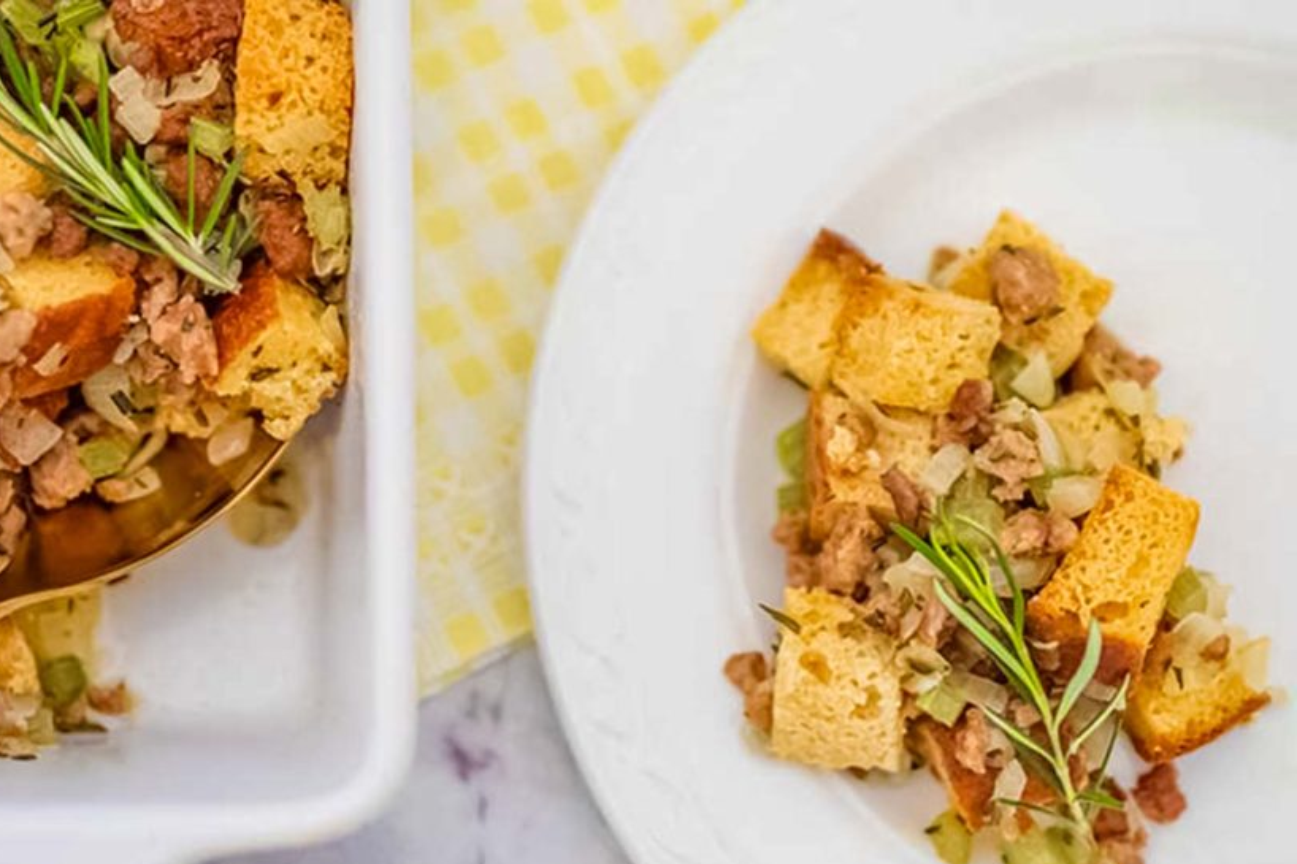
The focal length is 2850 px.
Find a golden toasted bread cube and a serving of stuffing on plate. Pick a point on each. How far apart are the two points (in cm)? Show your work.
Golden toasted bread cube: pixel (1117, 571), depth: about 61.6 cm
Serving of stuffing on plate: pixel (988, 557), depth: about 62.8 cm
Difference in the image plane: about 2.6 cm
Depth difference = 62.8 - 61.6 = 1.2 cm
Distance = sqrt(difference in the image plane^2 + depth difference^2) = sqrt(2.6^2 + 1.2^2) = 2.9 cm
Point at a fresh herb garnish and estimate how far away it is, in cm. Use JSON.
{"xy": [1021, 666], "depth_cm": 61.4}
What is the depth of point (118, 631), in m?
0.63
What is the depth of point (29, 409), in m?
0.58
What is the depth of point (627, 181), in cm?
63.1
